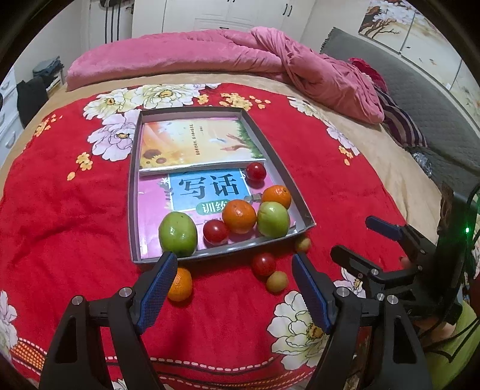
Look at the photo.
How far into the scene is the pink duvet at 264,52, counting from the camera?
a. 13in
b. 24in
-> b
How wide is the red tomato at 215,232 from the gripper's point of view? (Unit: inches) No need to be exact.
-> 1in
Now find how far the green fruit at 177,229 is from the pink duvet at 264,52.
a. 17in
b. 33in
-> b
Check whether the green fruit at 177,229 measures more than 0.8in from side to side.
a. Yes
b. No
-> a
